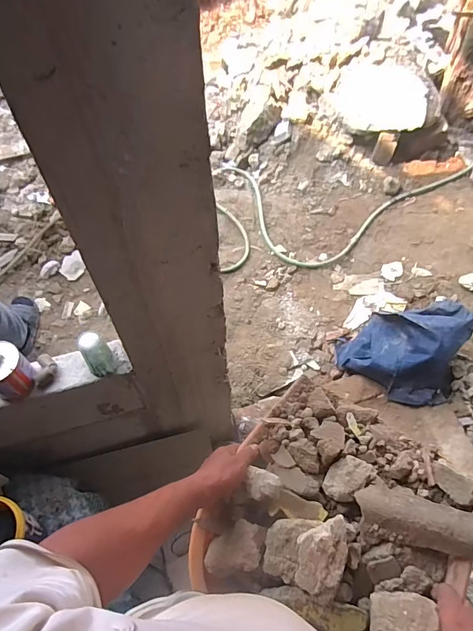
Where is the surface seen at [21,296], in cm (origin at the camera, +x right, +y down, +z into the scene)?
(-104.4, -8.1, 196.9)

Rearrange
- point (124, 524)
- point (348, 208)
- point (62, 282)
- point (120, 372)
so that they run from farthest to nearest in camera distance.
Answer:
1. point (348, 208)
2. point (62, 282)
3. point (120, 372)
4. point (124, 524)

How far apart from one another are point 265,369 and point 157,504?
120.7 centimetres

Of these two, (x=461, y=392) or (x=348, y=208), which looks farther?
(x=348, y=208)

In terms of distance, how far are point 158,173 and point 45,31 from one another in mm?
189

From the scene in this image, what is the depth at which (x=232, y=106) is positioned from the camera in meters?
2.60

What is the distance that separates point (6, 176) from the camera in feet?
7.76

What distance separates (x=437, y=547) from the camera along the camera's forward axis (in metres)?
0.53

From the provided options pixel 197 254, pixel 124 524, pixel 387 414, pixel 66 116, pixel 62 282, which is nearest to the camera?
pixel 124 524

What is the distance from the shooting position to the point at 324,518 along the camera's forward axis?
0.56 m

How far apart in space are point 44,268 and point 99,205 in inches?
62.93

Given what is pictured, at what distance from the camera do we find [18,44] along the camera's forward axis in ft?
1.38

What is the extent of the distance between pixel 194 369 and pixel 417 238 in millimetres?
1565

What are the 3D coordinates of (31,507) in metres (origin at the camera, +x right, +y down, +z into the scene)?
(-0.519, 0.487, 0.950)

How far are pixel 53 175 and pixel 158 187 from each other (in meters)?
0.14

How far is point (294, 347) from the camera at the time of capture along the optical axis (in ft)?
5.75

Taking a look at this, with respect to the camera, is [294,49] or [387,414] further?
[294,49]

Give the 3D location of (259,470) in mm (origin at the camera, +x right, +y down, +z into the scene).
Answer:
(33, 233, 585)

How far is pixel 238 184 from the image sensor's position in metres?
2.33

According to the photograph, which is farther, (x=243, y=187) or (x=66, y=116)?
(x=243, y=187)

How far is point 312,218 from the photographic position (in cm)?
221.4

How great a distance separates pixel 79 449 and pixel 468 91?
2514 mm

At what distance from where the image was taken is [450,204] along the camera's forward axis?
222.3 centimetres
